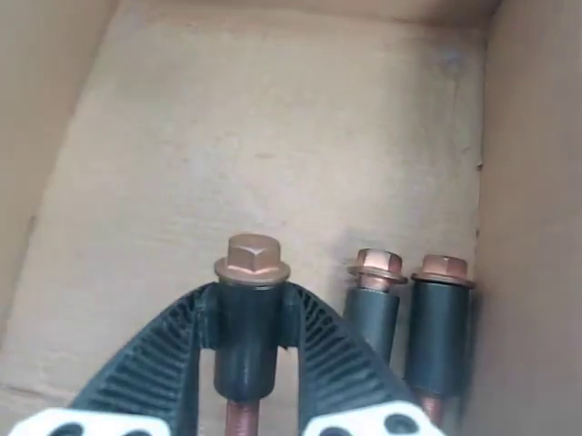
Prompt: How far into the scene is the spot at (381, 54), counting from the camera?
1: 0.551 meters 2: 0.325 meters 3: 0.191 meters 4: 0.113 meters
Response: 3

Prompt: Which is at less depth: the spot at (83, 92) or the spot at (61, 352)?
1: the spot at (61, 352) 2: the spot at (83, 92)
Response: 1

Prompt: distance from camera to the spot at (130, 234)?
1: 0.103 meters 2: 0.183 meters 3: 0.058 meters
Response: 2

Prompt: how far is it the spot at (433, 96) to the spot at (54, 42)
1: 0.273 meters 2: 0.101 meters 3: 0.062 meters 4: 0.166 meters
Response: 4

